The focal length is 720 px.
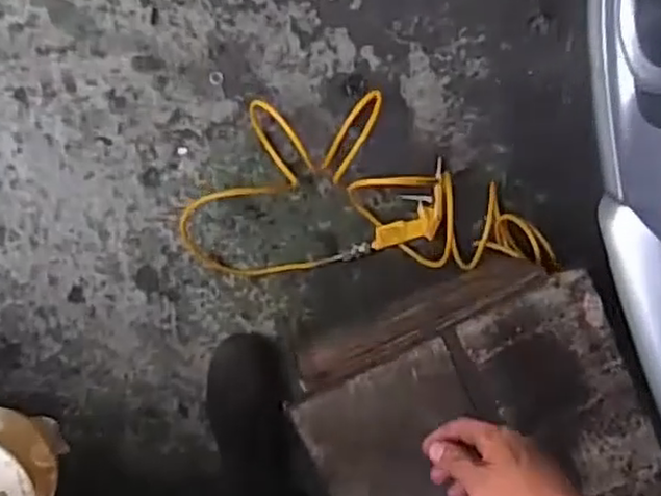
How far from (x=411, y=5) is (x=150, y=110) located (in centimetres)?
43.4

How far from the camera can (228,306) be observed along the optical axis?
3.708 feet

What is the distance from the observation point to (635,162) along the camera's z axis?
1.851ft

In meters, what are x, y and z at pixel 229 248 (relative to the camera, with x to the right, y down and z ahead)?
(-0.157, 0.001, 1.125)

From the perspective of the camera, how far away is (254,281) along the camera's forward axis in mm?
1134

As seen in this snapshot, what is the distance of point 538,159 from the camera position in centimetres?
118.3

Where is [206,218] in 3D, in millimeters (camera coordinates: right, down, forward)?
(-190, -46, 1111)

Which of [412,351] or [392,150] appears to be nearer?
[412,351]

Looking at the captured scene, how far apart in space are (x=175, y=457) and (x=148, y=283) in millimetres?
277

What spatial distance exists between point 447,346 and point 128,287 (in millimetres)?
521

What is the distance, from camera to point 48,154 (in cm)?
108.8

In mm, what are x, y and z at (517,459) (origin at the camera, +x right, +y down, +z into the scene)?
(140, 157, 531)

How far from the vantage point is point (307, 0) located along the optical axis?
3.607 feet

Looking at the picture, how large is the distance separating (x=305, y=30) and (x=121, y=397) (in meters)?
0.63

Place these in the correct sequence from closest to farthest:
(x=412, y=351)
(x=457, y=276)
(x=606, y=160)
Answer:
(x=606, y=160), (x=412, y=351), (x=457, y=276)

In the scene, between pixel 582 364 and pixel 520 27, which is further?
pixel 520 27

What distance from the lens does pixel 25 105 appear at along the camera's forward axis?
1080 millimetres

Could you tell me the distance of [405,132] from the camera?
111.9 centimetres

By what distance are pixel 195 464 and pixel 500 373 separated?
21.01 inches

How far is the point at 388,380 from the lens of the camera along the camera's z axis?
0.84 m

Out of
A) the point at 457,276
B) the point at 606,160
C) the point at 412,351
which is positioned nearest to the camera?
the point at 606,160

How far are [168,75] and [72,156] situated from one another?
0.617ft
